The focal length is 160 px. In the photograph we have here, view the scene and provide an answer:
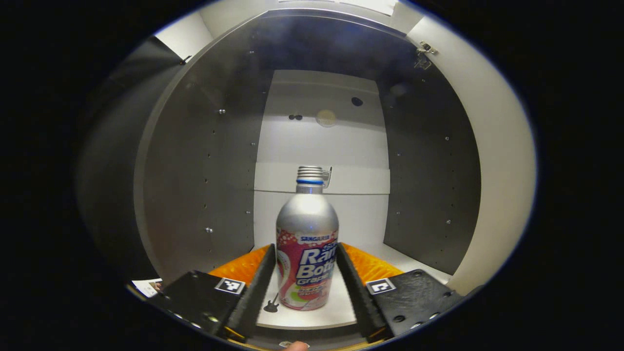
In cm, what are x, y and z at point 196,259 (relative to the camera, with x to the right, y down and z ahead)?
(-12.1, 9.9, 10.9)

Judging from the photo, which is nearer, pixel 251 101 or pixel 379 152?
pixel 251 101

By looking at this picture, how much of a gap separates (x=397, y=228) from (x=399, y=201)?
7.7 cm

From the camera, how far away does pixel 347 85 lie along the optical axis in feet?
1.346

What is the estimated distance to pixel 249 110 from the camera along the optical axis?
264 mm

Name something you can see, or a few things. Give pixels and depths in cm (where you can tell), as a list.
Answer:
- white shelf (336, 314)
- dark grey cabinet (195, 185): 12.9 cm
- pink printed label (307, 243): 10.7 cm

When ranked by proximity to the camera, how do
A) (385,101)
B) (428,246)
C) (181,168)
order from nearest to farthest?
(181,168) → (428,246) → (385,101)

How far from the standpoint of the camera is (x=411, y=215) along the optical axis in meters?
0.271

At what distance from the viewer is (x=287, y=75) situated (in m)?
0.396

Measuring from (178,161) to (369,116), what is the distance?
45.6 cm

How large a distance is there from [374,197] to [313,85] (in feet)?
1.332

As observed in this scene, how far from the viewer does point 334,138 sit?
378mm

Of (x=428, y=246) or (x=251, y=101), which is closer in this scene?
(x=428, y=246)

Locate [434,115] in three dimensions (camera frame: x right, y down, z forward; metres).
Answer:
(0.225, -0.127, 0.198)

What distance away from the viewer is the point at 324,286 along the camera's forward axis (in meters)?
0.114

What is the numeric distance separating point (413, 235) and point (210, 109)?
41.2 centimetres

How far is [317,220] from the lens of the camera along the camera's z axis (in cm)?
11.3

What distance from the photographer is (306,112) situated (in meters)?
0.381
